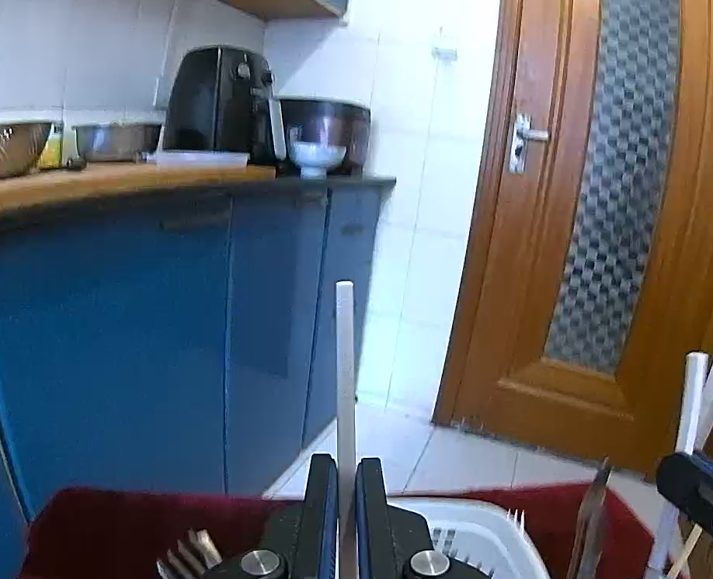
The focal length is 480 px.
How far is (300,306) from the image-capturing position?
1129 millimetres

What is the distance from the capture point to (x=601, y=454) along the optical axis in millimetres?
1403

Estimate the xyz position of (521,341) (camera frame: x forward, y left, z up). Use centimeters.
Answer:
(145.4, -52.7, -15.9)

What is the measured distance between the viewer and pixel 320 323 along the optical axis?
4.154 ft

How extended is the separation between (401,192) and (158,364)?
3.346 feet

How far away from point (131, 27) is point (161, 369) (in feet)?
2.985

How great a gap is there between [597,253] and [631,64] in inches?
23.88

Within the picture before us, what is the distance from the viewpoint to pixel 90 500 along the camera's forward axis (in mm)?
345

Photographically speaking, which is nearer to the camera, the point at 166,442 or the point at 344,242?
the point at 166,442

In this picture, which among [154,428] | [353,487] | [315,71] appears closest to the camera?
[353,487]

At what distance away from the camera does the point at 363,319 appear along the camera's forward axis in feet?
5.264

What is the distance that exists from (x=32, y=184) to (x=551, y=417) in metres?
1.531

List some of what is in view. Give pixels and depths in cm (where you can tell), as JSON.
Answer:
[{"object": "white slotted basket", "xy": [478, 530], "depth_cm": 28.7}, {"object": "white plastic utensil", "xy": [346, 375]}, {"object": "wooden door", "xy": [602, 158], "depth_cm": 125.0}]

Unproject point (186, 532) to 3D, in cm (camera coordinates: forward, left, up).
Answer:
(33.3, 14.0, -19.4)

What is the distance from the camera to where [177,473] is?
0.780m

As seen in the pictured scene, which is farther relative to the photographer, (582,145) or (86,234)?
(582,145)

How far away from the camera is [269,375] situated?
105.8 cm

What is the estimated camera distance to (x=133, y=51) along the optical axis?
103.6 centimetres
